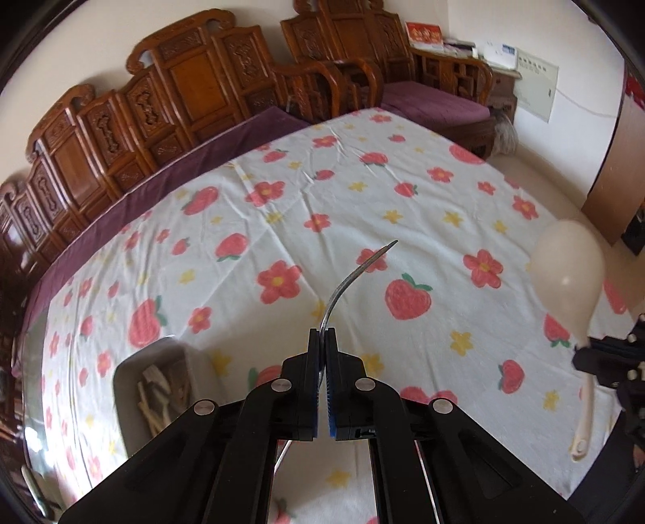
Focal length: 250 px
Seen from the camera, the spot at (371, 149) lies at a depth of 416 mm.
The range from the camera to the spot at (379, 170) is 373 mm.
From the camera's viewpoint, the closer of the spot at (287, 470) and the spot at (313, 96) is the spot at (287, 470).
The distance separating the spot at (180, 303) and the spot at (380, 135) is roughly 474 mm.
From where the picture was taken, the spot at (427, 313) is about 234 mm away.
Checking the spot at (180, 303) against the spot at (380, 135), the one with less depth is the spot at (180, 303).
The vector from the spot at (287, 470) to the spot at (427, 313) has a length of 205 mm.
